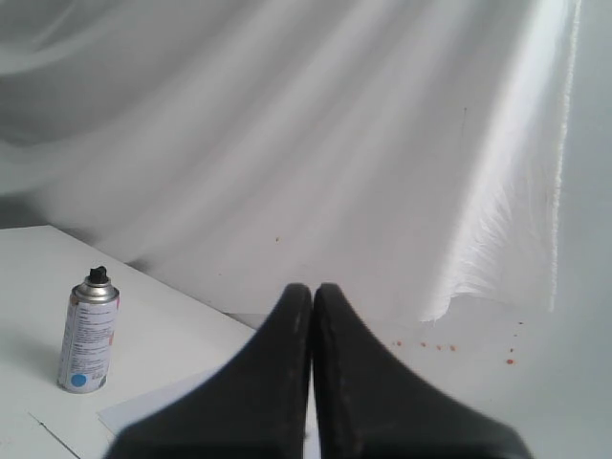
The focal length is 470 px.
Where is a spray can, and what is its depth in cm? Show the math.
Pixel: (94, 298)
Edges: (79, 392), (99, 267)
Apparent size = √((99 − 79)² + (392 − 267)²) = 127 px
Actual size ≈ 16.8 cm
Depth = focal length × actual size ÷ apparent size = 470 × 16.8 ÷ 127 = 62.2 cm
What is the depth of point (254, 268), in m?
0.873
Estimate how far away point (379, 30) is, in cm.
70.0
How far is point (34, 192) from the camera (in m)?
1.179
